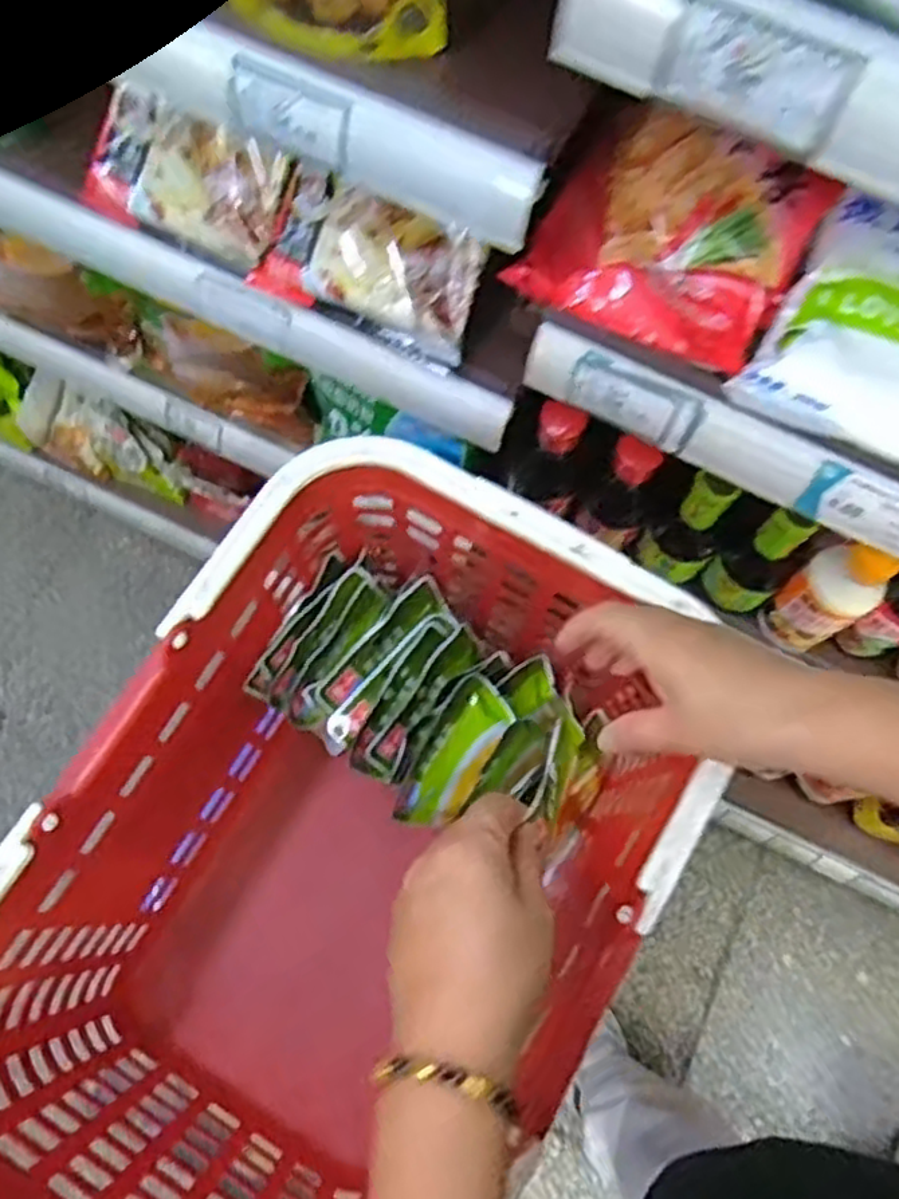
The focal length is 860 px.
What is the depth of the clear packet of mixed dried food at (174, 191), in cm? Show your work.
Endpoints: (96, 141), (279, 218)
Real size: about 13.8 cm
Apparent size = sqrt((279 - 96)^2 + (218 - 141)^2) = 199 px
Distance from the camera = focal length * real size / apparent size = 860 * 13.8 / 199 = 59.6 cm
